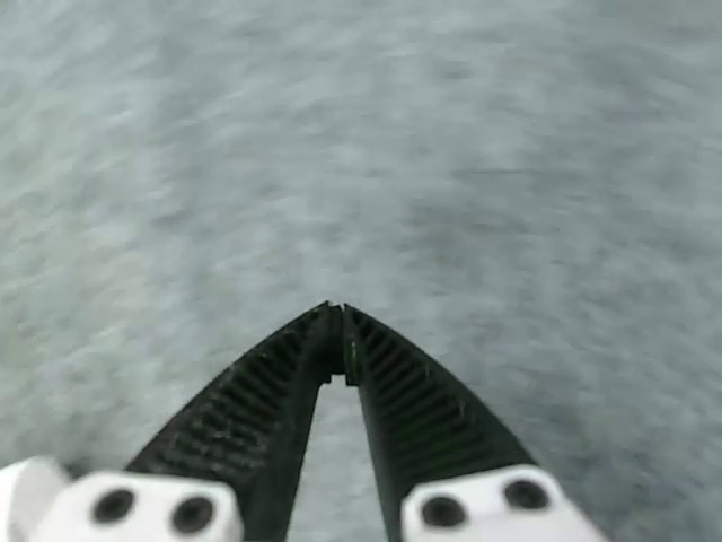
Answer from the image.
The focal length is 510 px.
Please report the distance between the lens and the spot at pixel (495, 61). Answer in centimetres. The depth is 17.9 cm.
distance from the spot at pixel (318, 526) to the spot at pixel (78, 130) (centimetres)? About 15.8 cm.
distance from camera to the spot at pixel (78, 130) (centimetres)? 18.1 cm from the camera.
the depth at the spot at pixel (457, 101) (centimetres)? Looks like 17.8 cm.
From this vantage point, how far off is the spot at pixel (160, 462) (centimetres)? 8.4 cm from the camera.
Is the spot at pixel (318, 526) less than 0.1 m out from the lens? No
